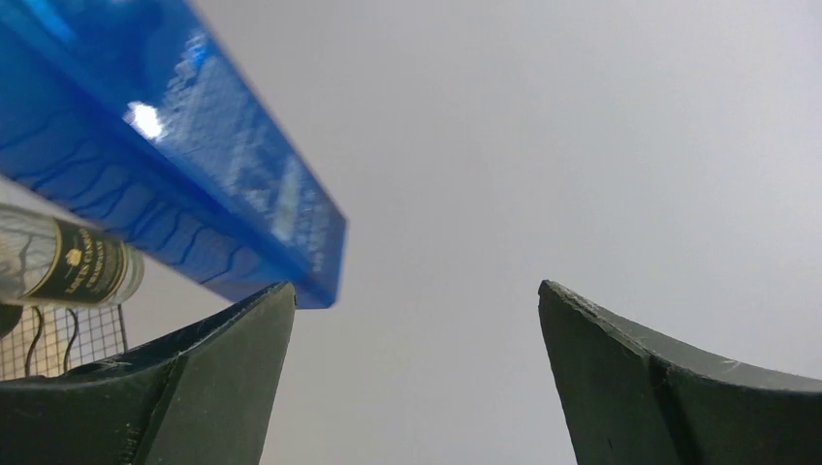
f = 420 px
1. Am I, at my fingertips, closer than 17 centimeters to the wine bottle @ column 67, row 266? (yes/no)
No.
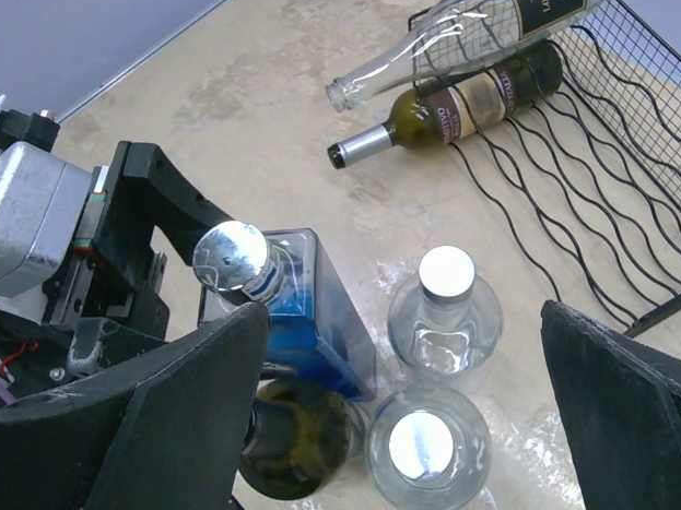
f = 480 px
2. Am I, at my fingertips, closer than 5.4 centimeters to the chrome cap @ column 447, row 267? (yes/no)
No.
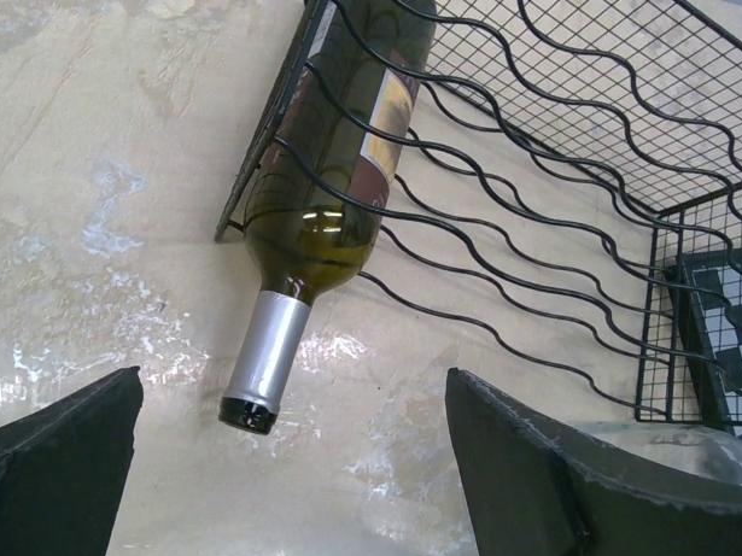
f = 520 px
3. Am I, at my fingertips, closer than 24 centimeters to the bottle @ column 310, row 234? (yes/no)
Yes.
